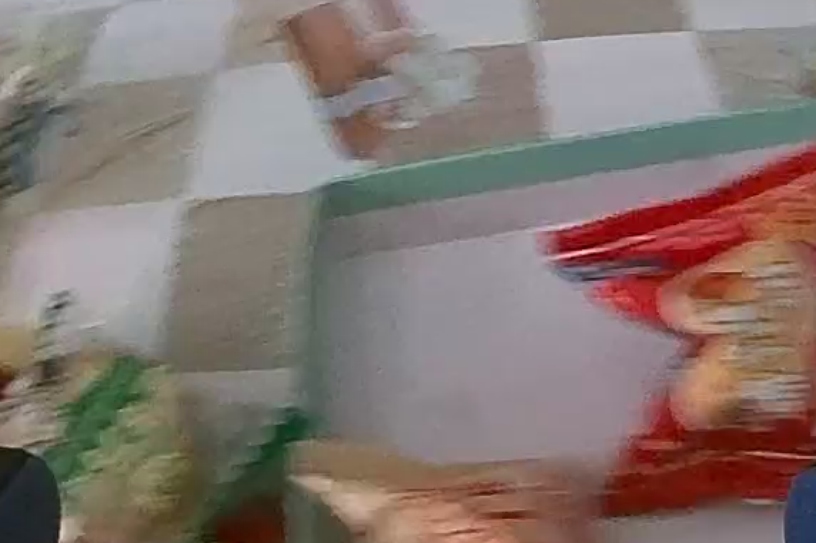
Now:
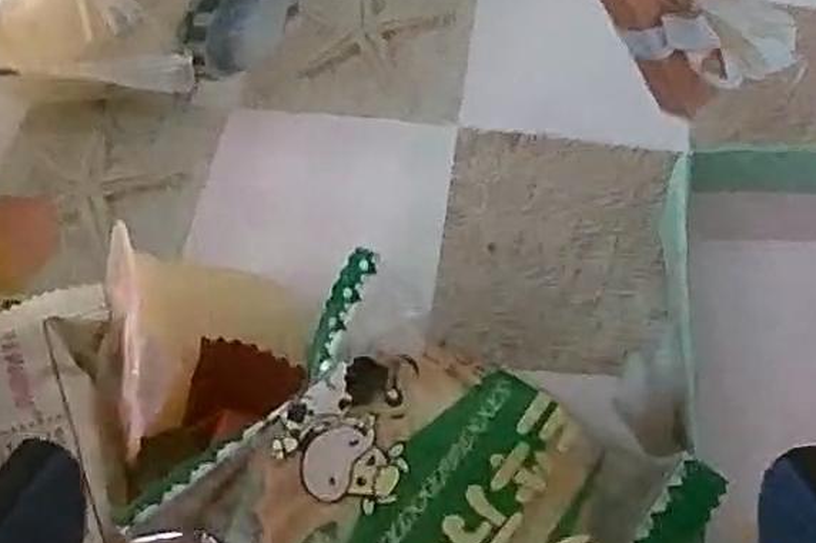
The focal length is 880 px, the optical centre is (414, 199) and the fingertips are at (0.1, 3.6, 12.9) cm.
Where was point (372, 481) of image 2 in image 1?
[41, 432]
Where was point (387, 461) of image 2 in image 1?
[51, 419]
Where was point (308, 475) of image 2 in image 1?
[7, 434]
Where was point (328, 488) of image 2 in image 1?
[17, 440]
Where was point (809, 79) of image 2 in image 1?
[483, 105]
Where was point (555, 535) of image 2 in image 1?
[150, 454]
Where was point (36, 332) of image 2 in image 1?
out of view
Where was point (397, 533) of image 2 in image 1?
[55, 465]
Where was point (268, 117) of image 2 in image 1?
[53, 216]
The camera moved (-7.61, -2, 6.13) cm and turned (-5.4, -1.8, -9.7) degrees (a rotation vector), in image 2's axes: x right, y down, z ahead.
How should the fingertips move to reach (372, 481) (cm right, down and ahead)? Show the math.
Same point in image 1: (41, 432)
Lens distortion: too large to triangulate
Estimated depth ≈ 12.3 cm
Right of the camera ≈ -0.6 cm
Down from the camera ≈ 4.1 cm
From the fingertips = (right, down, depth) − fingertips = (-0.6, 4.1, 12.3) − (0.1, 3.6, 12.9) = (-0.7, 0.5, -0.6) cm
Between the fingers? yes
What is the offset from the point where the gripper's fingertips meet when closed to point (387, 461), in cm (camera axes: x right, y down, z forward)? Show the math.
Same point in image 1: (51, 419)
Lens distortion: too large to triangulate
Estimated depth ≈ 12.5 cm
Right of the camera = (x − centre x) × depth ÷ focal length = (387 − 414) × 12.5 ÷ 880 = -0.4 cm
Down from the camera = (y − centre y) × depth ÷ focal length = (461 − 199) × 12.5 ÷ 880 = 3.7 cm
From the fingertips = (right, down, depth) − fingertips = (-0.4, 3.7, 12.5) − (0.1, 3.6, 12.9) = (-0.5, 0.1, -0.4) cm
Between the fingers? yes
